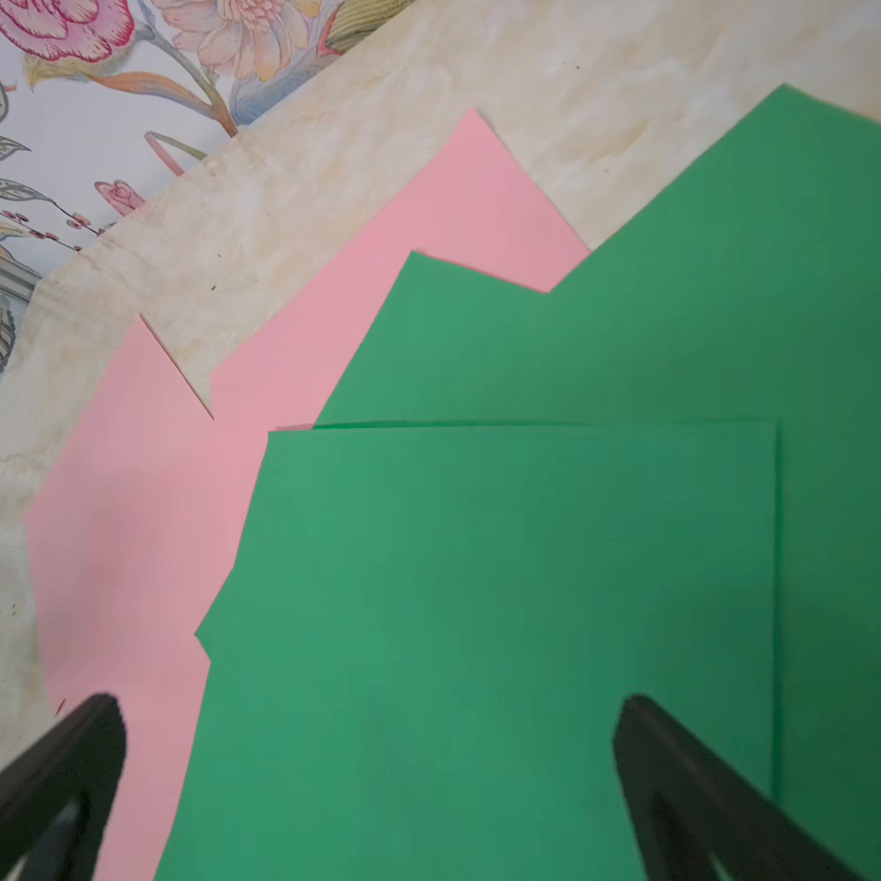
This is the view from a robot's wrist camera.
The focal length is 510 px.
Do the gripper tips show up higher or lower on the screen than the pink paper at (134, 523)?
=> The gripper tips are lower in the photo.
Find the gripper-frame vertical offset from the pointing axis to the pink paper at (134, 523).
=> Go 8.9 cm down.
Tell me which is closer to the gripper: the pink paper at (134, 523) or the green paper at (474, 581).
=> Closer one's the green paper.
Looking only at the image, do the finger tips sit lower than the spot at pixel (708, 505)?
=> Yes.
